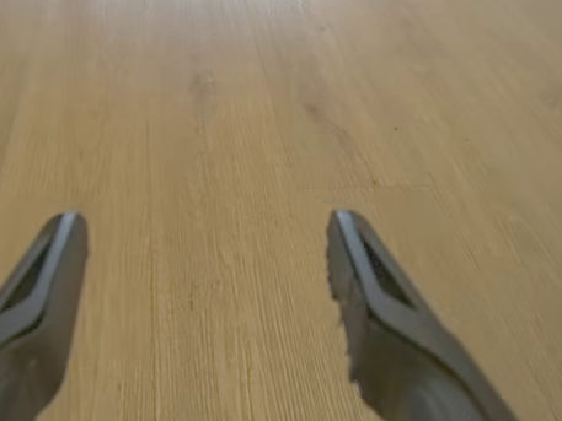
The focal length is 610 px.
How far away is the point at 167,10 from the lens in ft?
3.415

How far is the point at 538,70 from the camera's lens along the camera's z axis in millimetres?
1023

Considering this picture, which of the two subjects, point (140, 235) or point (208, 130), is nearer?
point (140, 235)

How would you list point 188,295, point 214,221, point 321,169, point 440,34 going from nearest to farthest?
point 188,295
point 214,221
point 321,169
point 440,34

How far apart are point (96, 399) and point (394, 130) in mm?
541

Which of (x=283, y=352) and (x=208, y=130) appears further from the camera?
(x=208, y=130)

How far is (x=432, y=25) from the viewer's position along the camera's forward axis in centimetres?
109.5

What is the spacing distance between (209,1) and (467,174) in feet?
1.851

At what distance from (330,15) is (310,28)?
70mm

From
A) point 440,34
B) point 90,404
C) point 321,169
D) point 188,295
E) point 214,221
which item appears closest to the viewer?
point 90,404

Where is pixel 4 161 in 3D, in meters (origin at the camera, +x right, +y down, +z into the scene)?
(-0.357, -0.062, 0.742)

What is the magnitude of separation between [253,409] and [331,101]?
1.617 feet

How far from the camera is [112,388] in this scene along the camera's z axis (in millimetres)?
561

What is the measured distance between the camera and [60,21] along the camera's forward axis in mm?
976

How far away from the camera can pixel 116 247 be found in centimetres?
67.1

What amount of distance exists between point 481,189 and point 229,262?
0.352 metres

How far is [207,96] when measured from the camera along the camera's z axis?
0.879m

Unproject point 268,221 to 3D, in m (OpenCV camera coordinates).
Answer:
(-0.017, 0.012, 0.723)

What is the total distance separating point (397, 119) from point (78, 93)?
1.539 feet

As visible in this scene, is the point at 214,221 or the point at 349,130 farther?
the point at 349,130

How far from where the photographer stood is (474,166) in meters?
0.837

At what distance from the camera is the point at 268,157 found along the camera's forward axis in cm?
80.1

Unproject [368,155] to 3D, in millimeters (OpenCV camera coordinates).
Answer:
(115, -76, 827)
